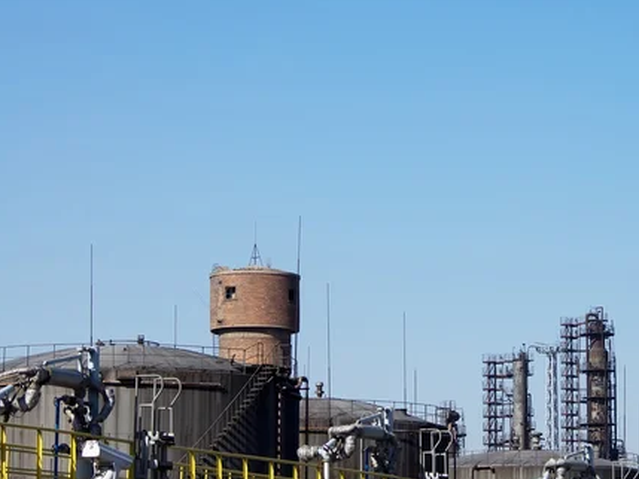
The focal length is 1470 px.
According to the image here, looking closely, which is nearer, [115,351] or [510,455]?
[115,351]

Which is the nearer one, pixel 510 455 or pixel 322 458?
pixel 322 458

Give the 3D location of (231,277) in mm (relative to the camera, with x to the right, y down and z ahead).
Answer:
(-3482, 1507, 58271)

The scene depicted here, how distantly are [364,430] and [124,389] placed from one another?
6075 mm

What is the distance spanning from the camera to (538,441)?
213ft

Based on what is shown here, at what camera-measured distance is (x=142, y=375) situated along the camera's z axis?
34.5m

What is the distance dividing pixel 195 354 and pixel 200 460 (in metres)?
5.04

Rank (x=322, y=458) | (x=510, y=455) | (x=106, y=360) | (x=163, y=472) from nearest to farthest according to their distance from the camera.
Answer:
(x=163, y=472)
(x=322, y=458)
(x=106, y=360)
(x=510, y=455)

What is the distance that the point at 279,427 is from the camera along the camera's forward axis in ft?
125

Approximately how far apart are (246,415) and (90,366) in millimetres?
11064

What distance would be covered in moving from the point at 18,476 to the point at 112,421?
106 inches

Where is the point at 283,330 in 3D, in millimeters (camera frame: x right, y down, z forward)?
(-1397, 3581, 57430)

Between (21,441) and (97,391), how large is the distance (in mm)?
7199

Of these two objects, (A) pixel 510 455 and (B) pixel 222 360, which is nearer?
(B) pixel 222 360

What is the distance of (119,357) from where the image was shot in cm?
3649

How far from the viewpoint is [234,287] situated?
58.1m

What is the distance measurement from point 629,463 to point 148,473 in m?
50.7

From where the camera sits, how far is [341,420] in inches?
1923

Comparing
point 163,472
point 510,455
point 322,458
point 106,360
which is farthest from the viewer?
point 510,455

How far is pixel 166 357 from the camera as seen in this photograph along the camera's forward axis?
37251 millimetres

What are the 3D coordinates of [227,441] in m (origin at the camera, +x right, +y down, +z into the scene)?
(-2.21, 4.83, 35.20)

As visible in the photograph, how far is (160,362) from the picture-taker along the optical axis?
120 feet

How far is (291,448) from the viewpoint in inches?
1542
